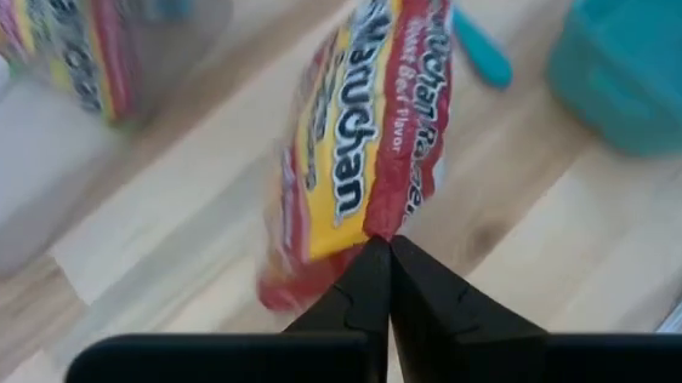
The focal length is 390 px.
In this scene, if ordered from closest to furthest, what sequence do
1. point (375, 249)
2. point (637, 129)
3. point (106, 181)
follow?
1. point (375, 249)
2. point (637, 129)
3. point (106, 181)

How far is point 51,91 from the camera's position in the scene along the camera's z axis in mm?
259

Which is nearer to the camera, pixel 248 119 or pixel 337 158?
pixel 337 158

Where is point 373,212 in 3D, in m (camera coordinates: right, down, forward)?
(0.010, 0.006, 0.119)

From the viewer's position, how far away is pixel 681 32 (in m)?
0.232

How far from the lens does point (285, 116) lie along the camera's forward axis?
24.0 centimetres

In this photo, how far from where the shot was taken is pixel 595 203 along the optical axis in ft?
0.688

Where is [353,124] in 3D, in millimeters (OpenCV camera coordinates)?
(5, -23, 135)

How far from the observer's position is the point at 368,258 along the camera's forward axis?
89 mm

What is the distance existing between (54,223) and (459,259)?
22.9 cm

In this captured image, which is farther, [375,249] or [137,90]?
[137,90]

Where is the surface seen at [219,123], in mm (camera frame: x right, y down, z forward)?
(-74, -42, 243)

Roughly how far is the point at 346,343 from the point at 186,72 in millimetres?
258

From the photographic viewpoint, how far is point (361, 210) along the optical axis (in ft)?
0.400

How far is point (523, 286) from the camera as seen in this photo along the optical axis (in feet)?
0.659

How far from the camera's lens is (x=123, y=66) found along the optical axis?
0.206 meters

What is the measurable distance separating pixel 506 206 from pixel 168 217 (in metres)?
0.191

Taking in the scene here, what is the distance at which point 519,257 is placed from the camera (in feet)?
0.672

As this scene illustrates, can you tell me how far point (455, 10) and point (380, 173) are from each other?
0.183 metres

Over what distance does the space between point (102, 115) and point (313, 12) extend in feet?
0.472

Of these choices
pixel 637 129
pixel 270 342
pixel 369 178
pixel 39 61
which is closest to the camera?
pixel 270 342

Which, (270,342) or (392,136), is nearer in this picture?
(270,342)

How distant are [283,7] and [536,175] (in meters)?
0.195
